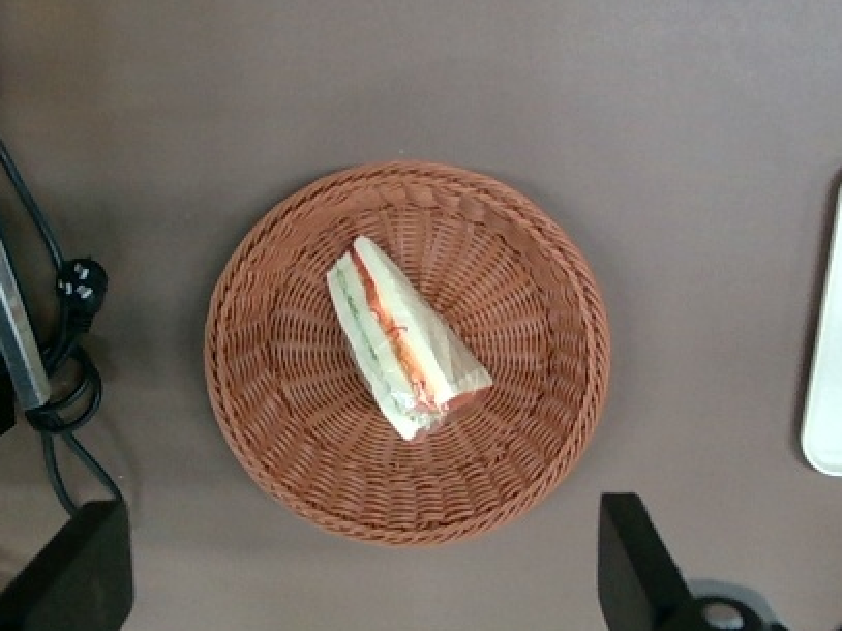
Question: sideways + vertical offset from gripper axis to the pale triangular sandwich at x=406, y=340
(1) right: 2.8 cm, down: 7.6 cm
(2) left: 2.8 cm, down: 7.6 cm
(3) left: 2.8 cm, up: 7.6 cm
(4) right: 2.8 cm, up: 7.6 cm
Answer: (2)

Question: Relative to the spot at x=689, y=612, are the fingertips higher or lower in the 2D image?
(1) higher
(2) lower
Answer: (1)

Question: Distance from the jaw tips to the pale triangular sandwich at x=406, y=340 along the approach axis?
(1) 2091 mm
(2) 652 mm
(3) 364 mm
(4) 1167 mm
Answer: (3)

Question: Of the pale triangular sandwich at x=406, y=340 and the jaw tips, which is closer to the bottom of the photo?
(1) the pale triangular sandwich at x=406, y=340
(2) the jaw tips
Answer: (2)

